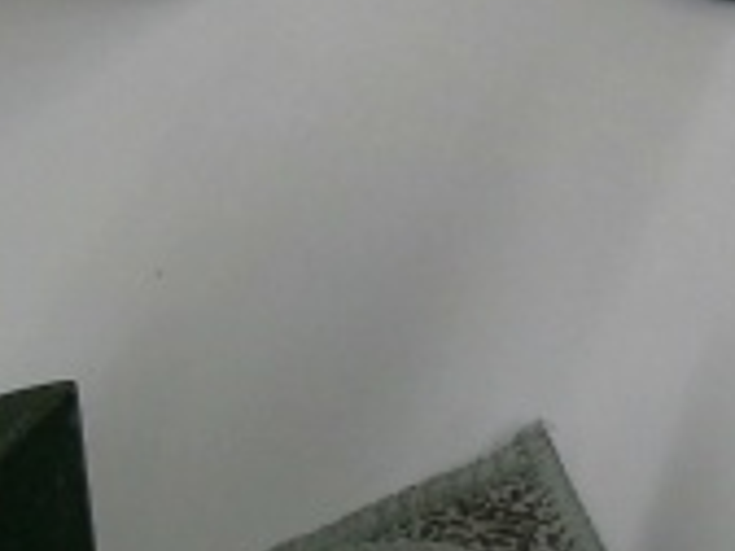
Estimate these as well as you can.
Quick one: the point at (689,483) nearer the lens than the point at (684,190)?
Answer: yes
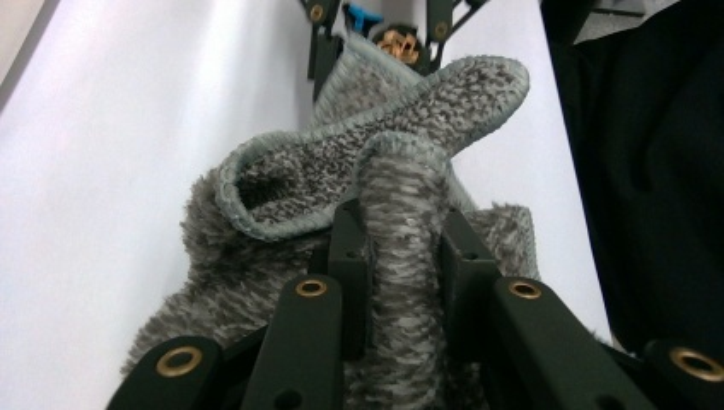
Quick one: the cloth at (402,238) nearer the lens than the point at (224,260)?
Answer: yes
